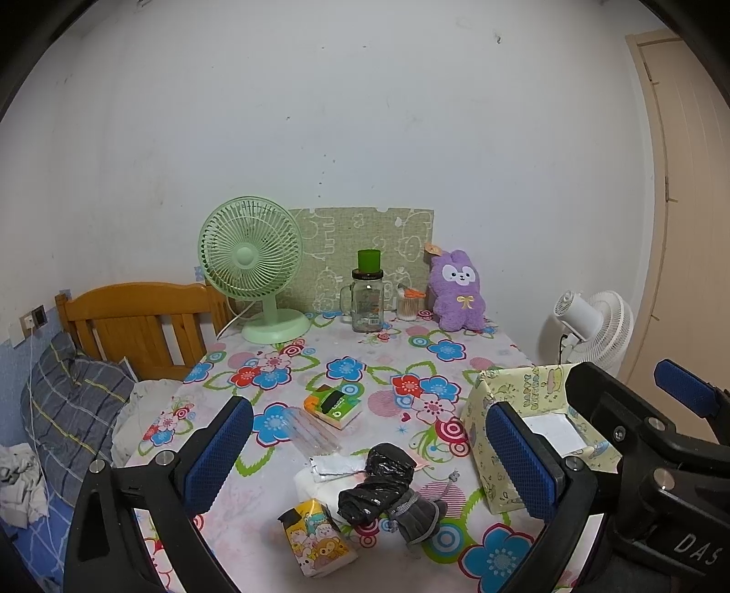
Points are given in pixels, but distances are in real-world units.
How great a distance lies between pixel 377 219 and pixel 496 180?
36.6cm

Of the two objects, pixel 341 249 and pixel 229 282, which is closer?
pixel 229 282

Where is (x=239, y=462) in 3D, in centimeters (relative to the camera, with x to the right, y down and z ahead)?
(-16.7, 18.7, 30.4)

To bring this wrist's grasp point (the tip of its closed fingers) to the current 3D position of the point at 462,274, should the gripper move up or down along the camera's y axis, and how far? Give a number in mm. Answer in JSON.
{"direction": "up", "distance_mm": 146}

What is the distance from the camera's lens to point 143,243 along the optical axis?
64.9 centimetres

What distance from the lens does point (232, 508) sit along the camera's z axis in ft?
0.78

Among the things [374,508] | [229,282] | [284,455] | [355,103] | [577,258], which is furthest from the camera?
[577,258]

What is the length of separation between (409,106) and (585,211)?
2.223 ft

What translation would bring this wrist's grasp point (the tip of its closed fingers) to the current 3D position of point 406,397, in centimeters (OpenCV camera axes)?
(6.3, 9.2, 31.0)

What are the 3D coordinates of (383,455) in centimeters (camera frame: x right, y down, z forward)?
(1.5, 13.8, 26.0)

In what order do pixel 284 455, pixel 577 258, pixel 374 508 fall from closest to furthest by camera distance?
pixel 374 508, pixel 284 455, pixel 577 258

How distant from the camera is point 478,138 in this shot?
2.021 feet

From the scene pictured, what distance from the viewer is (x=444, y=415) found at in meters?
0.40

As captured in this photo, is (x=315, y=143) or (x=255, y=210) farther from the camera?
(x=315, y=143)

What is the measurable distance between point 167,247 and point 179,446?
0.63 meters

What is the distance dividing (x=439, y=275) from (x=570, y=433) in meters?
0.48

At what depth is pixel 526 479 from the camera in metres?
0.07

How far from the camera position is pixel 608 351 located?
57.2 centimetres

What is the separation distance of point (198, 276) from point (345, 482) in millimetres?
717

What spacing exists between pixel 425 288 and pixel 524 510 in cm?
63.3

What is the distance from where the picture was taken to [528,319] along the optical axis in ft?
2.77

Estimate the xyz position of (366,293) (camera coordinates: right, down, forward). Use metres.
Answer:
(-0.004, -0.058, 0.628)

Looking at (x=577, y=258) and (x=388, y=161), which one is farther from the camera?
(x=577, y=258)

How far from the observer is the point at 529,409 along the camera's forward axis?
0.34m

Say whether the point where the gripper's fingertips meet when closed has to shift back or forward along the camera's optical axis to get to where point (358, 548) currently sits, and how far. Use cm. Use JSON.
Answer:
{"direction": "forward", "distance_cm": 7.9}

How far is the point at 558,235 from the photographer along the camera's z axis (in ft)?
2.40

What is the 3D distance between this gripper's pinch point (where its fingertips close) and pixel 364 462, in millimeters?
199
